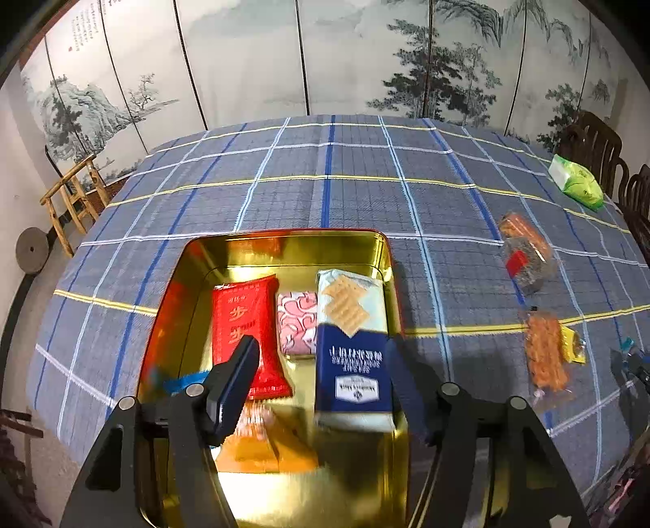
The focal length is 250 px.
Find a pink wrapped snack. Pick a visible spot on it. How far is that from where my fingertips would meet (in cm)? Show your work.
Where the fingertips would meet: at (323, 341), depth ≈ 13.1 cm
Pink wrapped snack: at (297, 323), depth ≈ 17.7 cm
Ahead = object depth - fingertip depth = 17.7 - 13.1 = 4.6 cm
Right of the fingertips ≈ -1.9 cm
Down from the fingertips ≈ -0.1 cm
Straight-line distance = √(ahead² + right² + down²) = √(4.6² + (-1.9)² + (-0.1)²) = 5.0 cm
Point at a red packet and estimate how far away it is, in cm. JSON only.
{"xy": [244, 325], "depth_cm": 19.0}
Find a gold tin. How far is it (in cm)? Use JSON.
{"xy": [293, 244], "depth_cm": 21.1}
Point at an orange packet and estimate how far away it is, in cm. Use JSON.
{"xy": [264, 447], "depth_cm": 12.4}
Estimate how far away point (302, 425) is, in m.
0.159
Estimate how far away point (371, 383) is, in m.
0.152
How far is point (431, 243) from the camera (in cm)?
24.8
